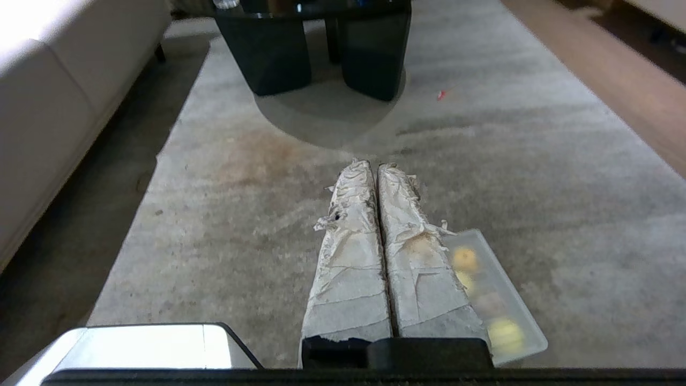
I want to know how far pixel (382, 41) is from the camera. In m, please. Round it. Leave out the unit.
1.08
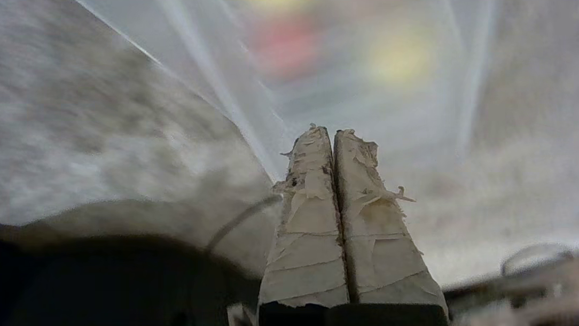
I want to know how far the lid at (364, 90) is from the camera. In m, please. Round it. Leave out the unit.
0.39
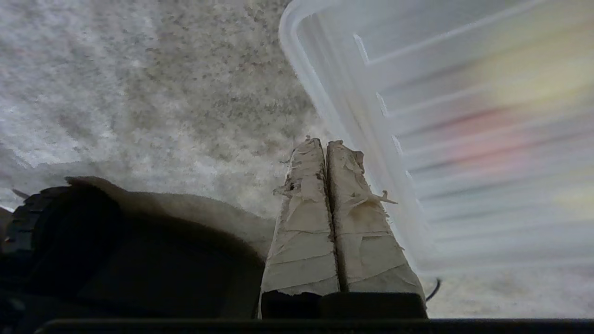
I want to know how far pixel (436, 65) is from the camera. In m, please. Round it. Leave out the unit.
0.23
